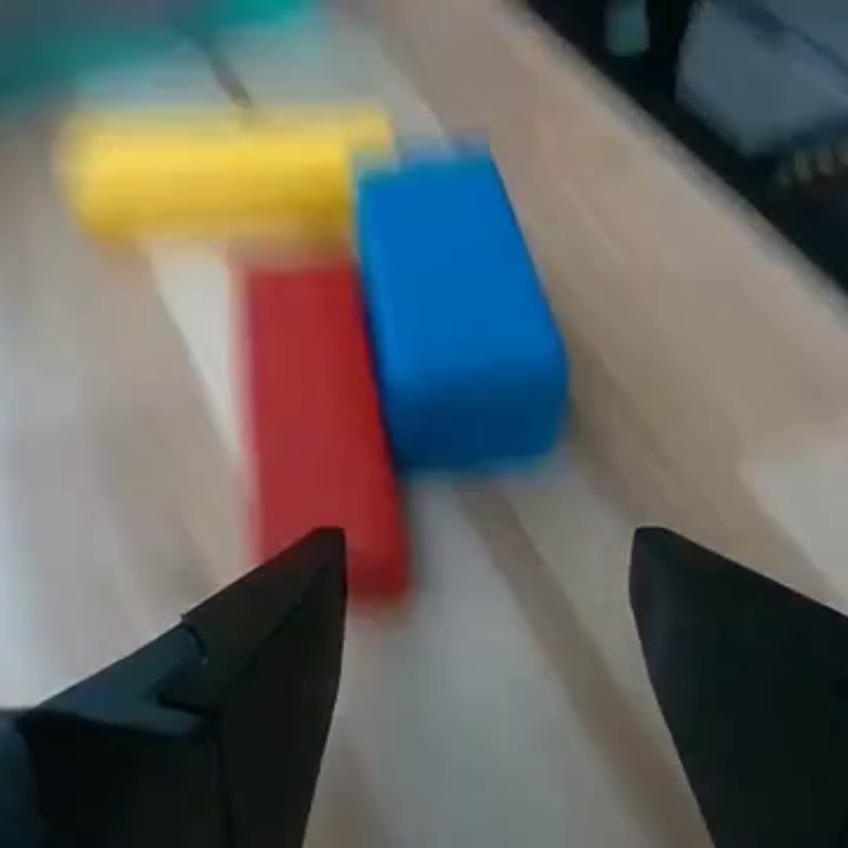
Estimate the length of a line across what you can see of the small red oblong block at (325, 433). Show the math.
Physical size ≈ 2.4 cm
Endpoints: (246, 440), (383, 428)
Size in pixels = √((383 − 246)² + (440 − 428)²) = 138 px
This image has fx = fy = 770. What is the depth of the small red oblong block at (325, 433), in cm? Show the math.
Depth = focal length × physical size / size in pixels = 770 × 2.4 / 138 = 13.4 cm
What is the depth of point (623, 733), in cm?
12.2
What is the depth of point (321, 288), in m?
0.157
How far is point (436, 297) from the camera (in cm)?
13.7
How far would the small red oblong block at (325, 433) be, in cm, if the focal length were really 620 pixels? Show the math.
Depth = focal length × physical size / size in pixels = 620 × 2.4 / 138 = 10.8 cm
